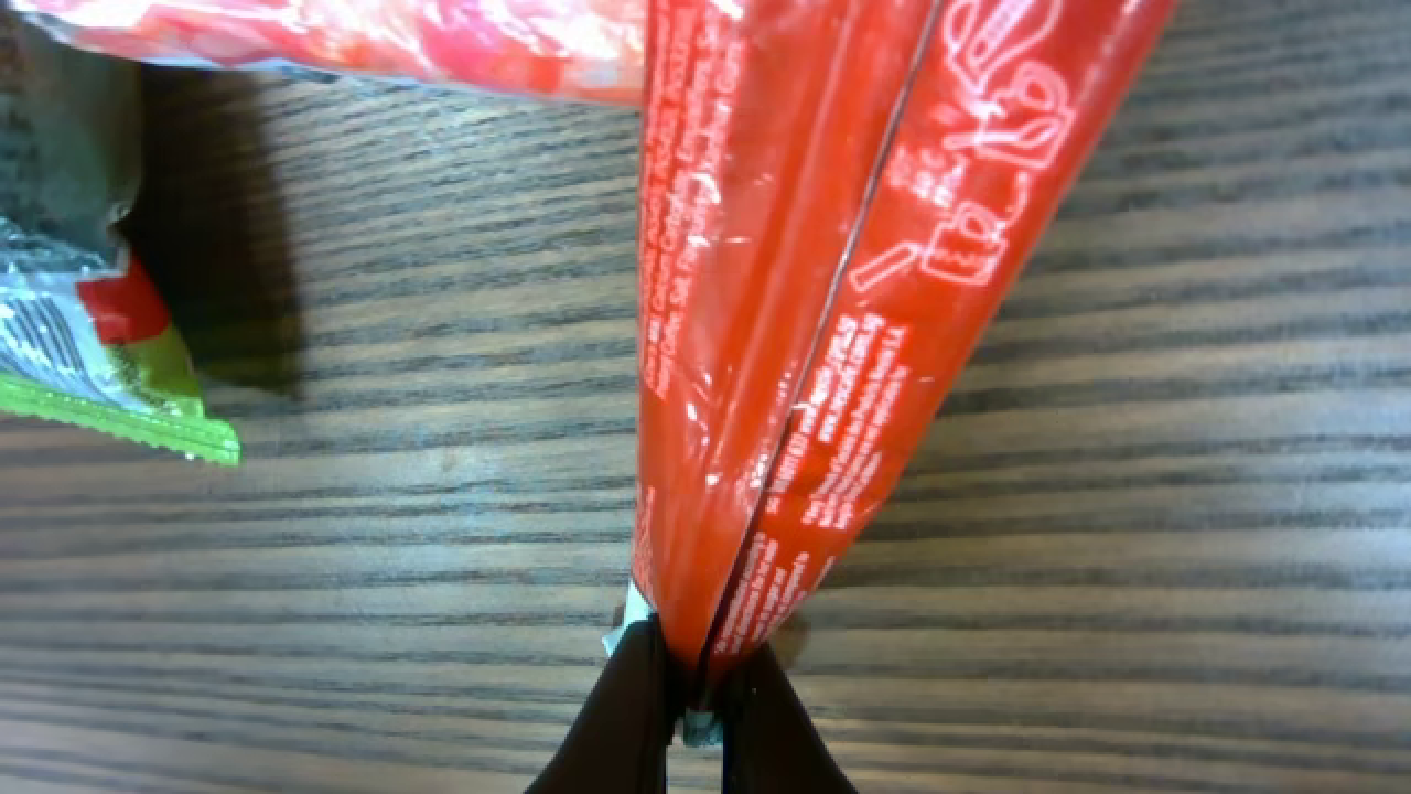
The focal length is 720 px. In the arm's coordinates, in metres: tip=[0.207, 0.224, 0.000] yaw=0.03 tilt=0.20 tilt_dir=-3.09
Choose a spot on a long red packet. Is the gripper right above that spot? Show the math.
Long red packet: at (869, 135)
Spot straight below the gripper: (697, 657)
Error right in the picture ≈ 0.016 m
Error up in the picture ≈ 0.066 m
Picture right, in the arm's axes = (cos(yaw), sin(yaw)) = (cos(0.03), sin(0.03)) = (1.000, 0.030)
Picture up, in the arm's axes = (-sin(yaw), cos(yaw)) = (-0.030, 1.000)
Move = error right · picture right + error up · picture up = 0.016 · (1.000, 0.030) + 0.066 · (-0.030, 1.000) = (0.014, 0.066) m
New position = tip + move = (0.207, 0.224) + (0.014, 0.066) = (0.221, 0.290) m
Distance to move = √(0.014² + 0.066²) = 0.067 m
Lined up (within 0.02 m)? 0.067 ≥ 0.02, so no
